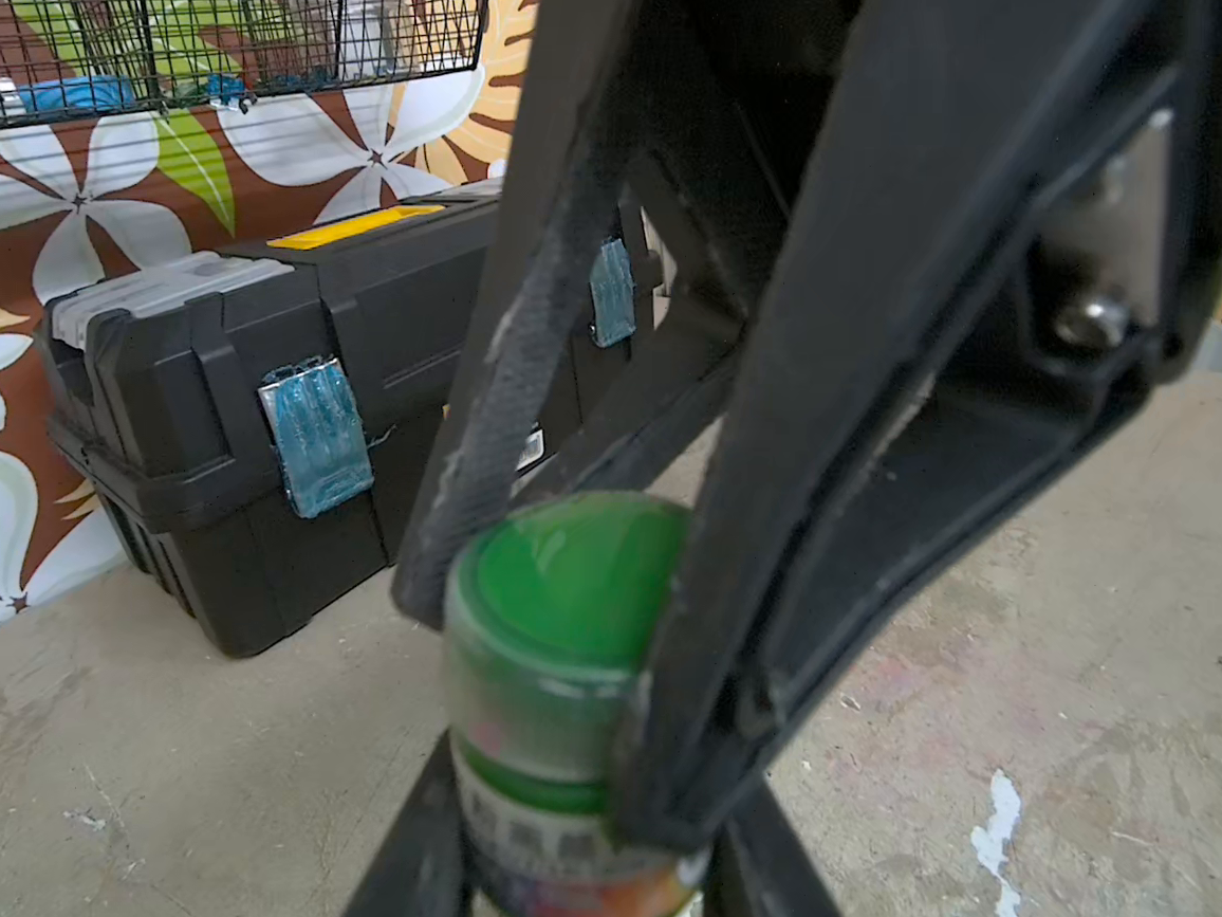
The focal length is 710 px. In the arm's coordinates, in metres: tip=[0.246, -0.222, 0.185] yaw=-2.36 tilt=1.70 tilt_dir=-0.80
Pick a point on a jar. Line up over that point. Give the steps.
Jar: at (565, 841)
Where the gripper would land: (598, 768)
Error right in the picture ≈ -0.001 m
Error up in the picture ≈ -0.023 m
Picture right, in the arm's axes = (cos(yaw), sin(yaw)) = (cos(-2.36), sin(-2.36)) = (-0.710, -0.704)
Picture up, in the arm's axes = (-sin(yaw), cos(yaw)) = (0.704, -0.710)
Move = error right × picture right + error up × picture up = -0.001 × (-0.710, -0.704) + (-0.023) × (0.704, -0.710) = (-0.015, 0.017) m
New position = tip + move = (0.246, -0.222) + (-0.015, 0.017) = (0.231, -0.205) m
Distance to move = √((-0.015)² + 0.017²) = 0.023 m
Lined up already (within 0.02 m)? 0.023 ≥ 0.02, so no
